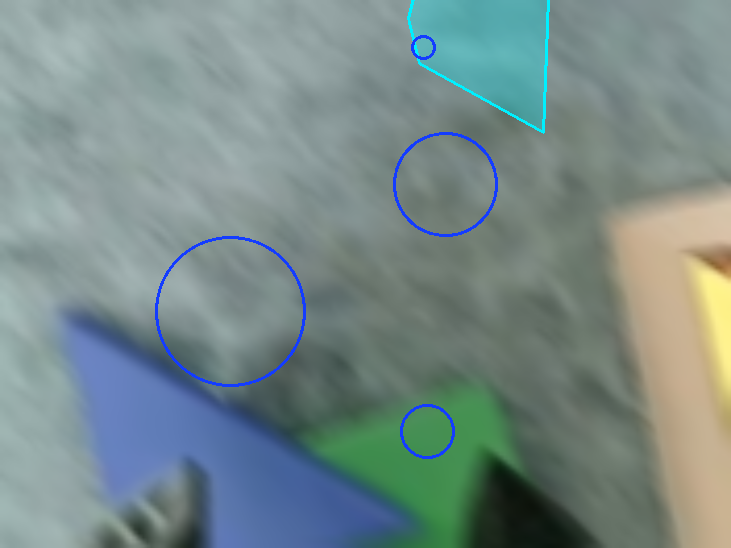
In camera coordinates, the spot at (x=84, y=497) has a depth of 0.171 m.
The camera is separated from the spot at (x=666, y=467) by 0.174 m.
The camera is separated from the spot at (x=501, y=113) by 0.185 m.
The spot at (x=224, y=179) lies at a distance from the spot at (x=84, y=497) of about 0.061 m.
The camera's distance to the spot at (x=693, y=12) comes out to 0.190 m.
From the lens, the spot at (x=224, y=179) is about 0.181 m away.
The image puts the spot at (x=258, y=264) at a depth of 0.179 m.
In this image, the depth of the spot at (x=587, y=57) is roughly 0.188 m.
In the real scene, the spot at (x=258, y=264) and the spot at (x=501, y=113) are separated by 0.051 m, point to point.
